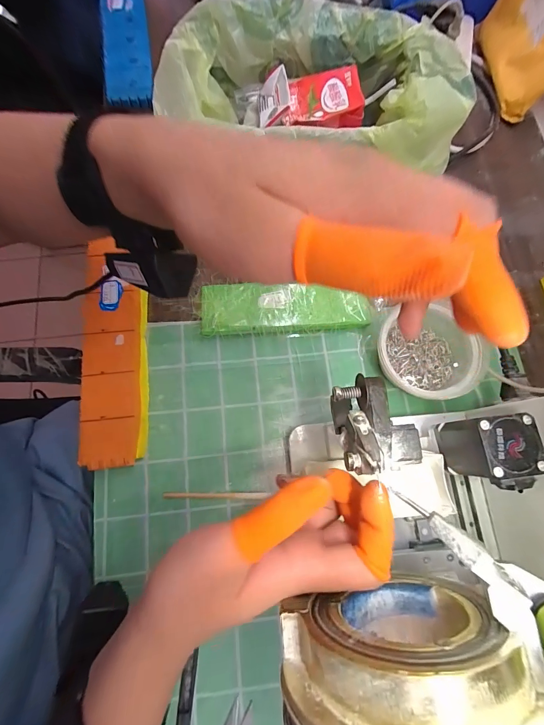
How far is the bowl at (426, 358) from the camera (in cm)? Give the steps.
Opposite edges: (378, 362), (488, 362)
Real size ≈ 11.0 cm
Size in the image = 488 − 378 = 110 px
Focal length ≈ 320 px
Depth = focal length × real size ÷ size in the image = 320 × 11.0 ÷ 110 = 32.0 cm
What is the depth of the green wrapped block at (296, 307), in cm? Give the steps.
Opposite edges: (200, 310), (370, 310)
Real size ≈ 18.7 cm
Size in the image = 370 − 200 = 170 px
Depth = focal length × real size ÷ size in the image = 320 × 18.7 ÷ 170 = 35.2 cm
